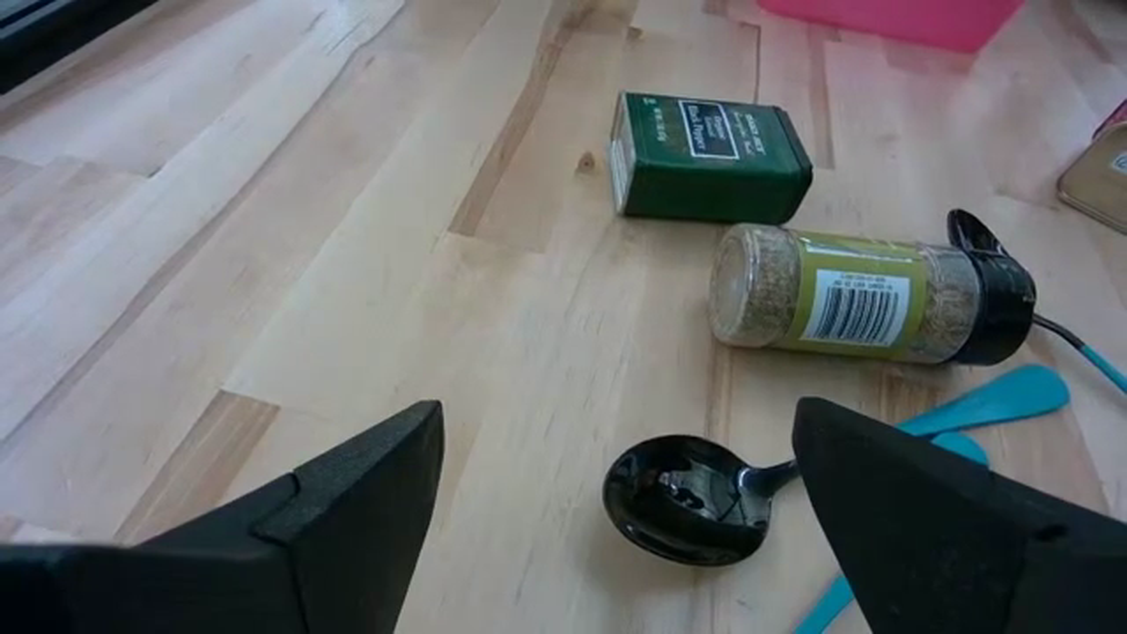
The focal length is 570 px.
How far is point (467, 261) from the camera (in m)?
0.236
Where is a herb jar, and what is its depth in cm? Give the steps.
Pixel: (816, 291)
Edge pixels: (865, 356), (878, 242)
Size in the image = sqrt((878 - 865)^2 + (356 - 242)^2) = 115 px
Real size ≈ 4.1 cm
Distance from the camera = focal length * real size / size in the image = 570 * 4.1 / 115 = 20.3 cm
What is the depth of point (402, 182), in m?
0.261
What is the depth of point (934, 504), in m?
0.071
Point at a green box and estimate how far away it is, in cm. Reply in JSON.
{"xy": [710, 161], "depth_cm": 24.2}
